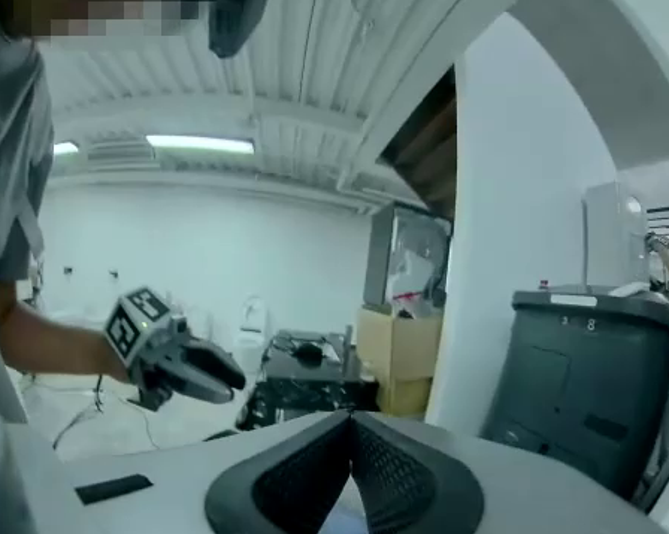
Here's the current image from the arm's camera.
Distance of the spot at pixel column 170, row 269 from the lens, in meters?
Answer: 2.979 meters
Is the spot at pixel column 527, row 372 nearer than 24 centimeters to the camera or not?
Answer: No
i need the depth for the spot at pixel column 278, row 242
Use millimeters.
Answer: 3314 millimeters
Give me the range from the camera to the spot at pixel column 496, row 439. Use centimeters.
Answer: 51.3 centimeters
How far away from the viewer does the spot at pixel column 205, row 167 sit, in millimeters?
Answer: 3209 millimeters
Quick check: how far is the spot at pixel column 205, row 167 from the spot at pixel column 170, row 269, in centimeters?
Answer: 162.3 centimeters
